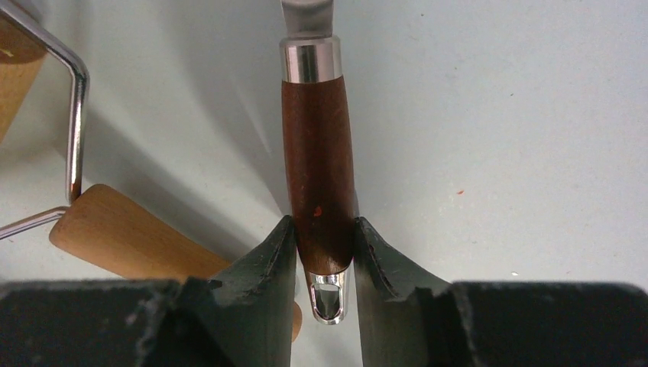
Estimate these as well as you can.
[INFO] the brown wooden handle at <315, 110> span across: 2.3 centimeters
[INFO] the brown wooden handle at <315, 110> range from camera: 10.5 centimeters
